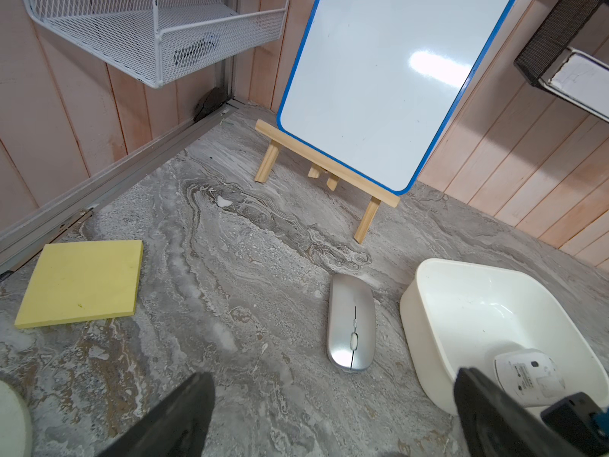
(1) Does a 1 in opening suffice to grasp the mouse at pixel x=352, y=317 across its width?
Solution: no
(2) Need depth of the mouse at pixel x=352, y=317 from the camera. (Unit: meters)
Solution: 0.281 m
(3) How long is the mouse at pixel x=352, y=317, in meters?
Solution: 0.101 m
